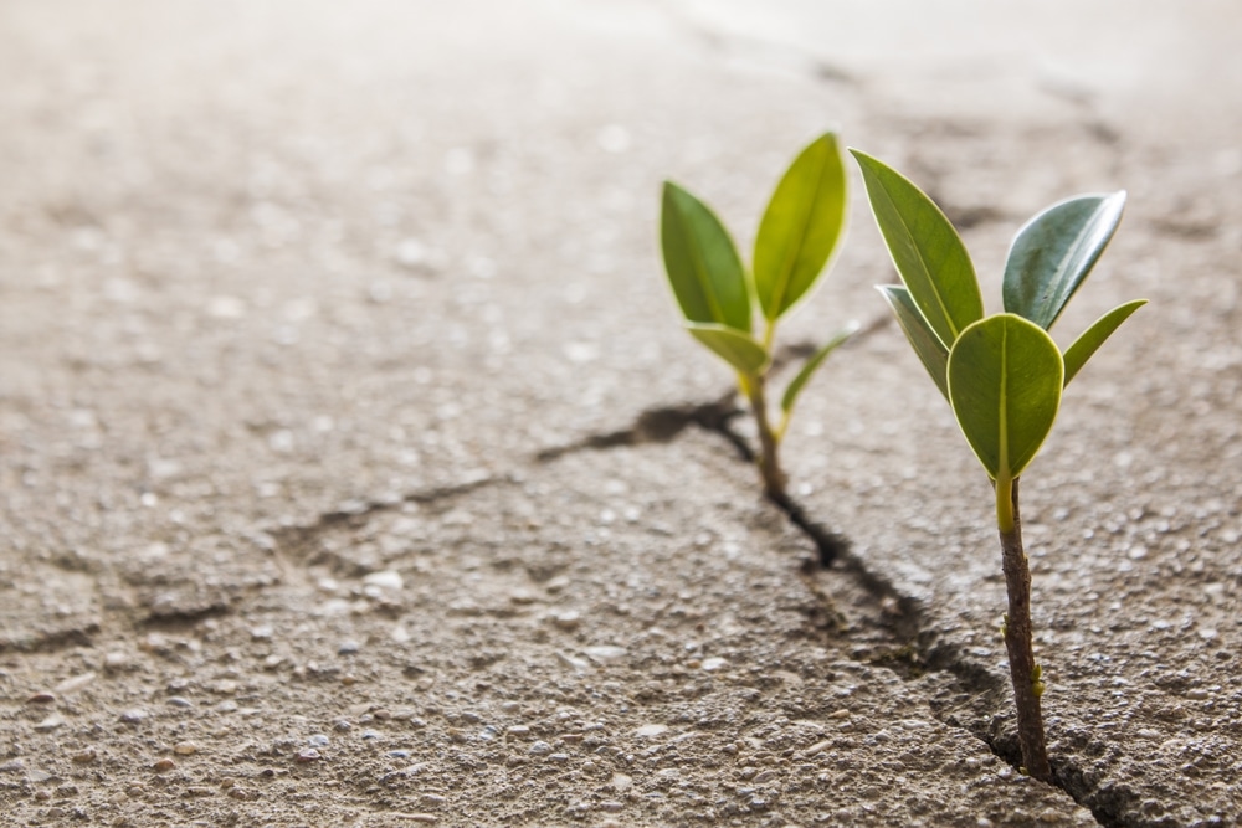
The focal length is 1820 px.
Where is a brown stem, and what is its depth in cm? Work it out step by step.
Location: (1022, 649)
Edge pixels: (1012, 483), (1037, 778)
Size in pixels = sqrt((1037 - 1012)**2 + (778 - 483)**2) = 296 px
Real size ~ 5.3 cm
Distance = focal length * real size / size in pixels = 1820 * 5.3 / 296 = 32.6 cm
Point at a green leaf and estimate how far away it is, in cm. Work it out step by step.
Location: (924, 251)
Edge pixels: (855, 149), (964, 328)
Size in pixels = sqrt((964 - 855)**2 + (328 - 149)**2) = 210 px
Real size ~ 3.6 cm
Distance = focal length * real size / size in pixels = 1820 * 3.6 / 210 = 31.2 cm
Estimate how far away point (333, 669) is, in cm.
37.6
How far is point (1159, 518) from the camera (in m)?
0.403
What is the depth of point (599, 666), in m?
0.373
